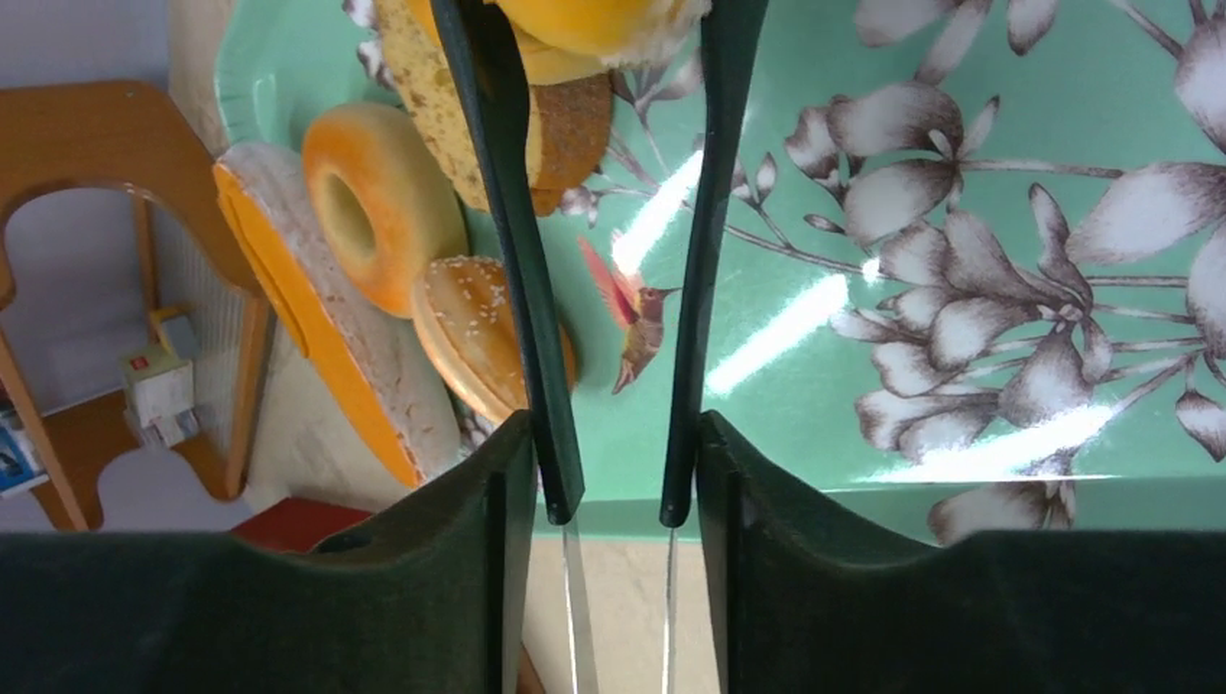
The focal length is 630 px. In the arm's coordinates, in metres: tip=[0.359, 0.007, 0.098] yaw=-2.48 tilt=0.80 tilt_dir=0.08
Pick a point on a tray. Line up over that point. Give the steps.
Tray: pixel (967, 339)
Going straight down, the gripper lands at: (778, 318)
Error right in the image ≈ 0.054 m
Error up in the image ≈ 0.009 m (measured in the arm's xy plane; from this camera angle, the point appears below the landing spot)
Image right, in the arm's axes = (cos(yaw), sin(yaw)) = (cos(-2.48), sin(-2.48)) = (-0.789, -0.614)
Image up, in the arm's axes = (-sin(yaw), cos(yaw)) = (0.614, -0.789)
Move = error right · image right + error up · image up = 0.054 · (-0.789, -0.614) + 0.009 · (0.614, -0.789) = (-0.037, -0.040) m
Goal = tip + move = (0.359, 0.007) + (-0.037, -0.040) = (0.322, -0.033) m
Distance to move = √((-0.037)² + (-0.040)²) = 0.054 m
Lined up already (within 0.02 m)? 0.054 ≥ 0.02, so no
